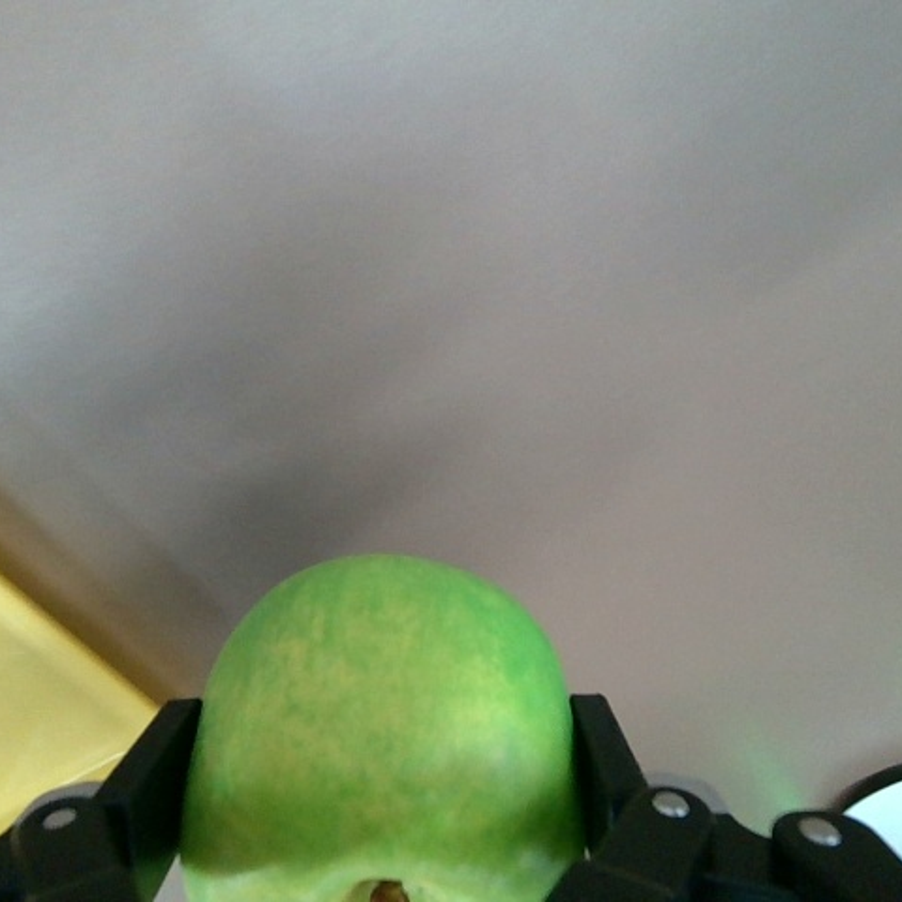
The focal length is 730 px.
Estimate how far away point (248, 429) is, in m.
0.350
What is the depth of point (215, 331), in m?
0.325
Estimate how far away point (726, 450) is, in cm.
37.4
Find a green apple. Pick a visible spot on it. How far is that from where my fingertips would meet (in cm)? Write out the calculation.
Where the fingertips would meet: pixel (386, 718), depth: about 16.4 cm
Green apple: pixel (382, 756), depth: about 12.1 cm
Ahead = object depth - fingertip depth = 12.1 - 16.4 = -4.3 cm
Right of the fingertips: about 0.2 cm
Down from the fingertips: about -0.9 cm
Total distance = sqrt(ahead^2 + right^2 + down^2) = sqrt((-4.3)^2 + 0.2^2 + (-0.9)^2) = 4.4 cm
